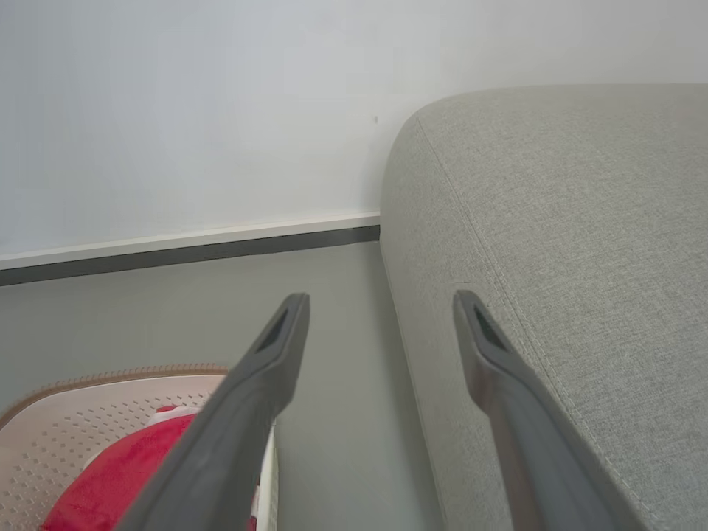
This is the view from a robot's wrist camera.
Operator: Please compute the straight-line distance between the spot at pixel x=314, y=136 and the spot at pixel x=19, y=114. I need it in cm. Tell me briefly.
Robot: Looks like 40.8 centimeters.
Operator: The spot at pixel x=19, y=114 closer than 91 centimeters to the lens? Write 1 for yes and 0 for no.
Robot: 1
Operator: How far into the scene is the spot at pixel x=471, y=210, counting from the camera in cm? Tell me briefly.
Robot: That's 31.5 centimeters.
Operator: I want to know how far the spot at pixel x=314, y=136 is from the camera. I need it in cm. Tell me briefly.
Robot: Its depth is about 61.0 centimeters.
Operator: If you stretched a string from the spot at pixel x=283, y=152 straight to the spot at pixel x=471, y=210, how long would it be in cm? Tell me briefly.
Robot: About 40.0 centimeters.
